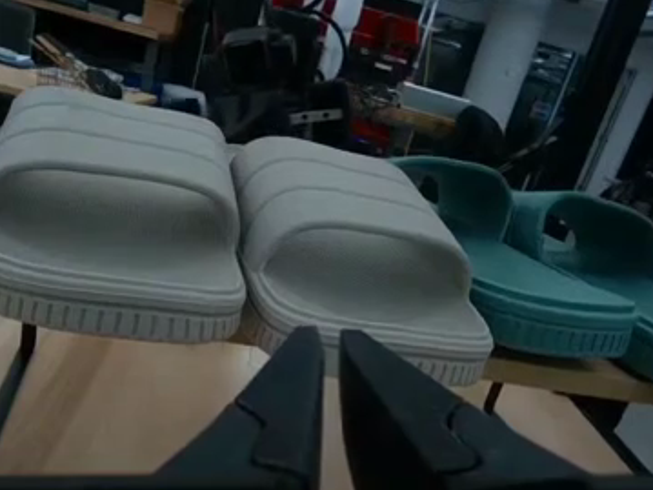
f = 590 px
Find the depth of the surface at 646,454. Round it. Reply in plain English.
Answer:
Looking through the camera, the surface at 646,454 is about 56 cm away.
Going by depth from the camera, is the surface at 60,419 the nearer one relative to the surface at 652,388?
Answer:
No.
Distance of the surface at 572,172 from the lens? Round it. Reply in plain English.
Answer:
The camera is separated from the surface at 572,172 by 75 cm.
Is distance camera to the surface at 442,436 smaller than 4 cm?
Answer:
No.
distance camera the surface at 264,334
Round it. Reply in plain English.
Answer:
From the lens, the surface at 264,334 is about 21 cm away.
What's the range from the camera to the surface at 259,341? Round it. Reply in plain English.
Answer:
In camera coordinates, the surface at 259,341 has a depth of 21 cm.
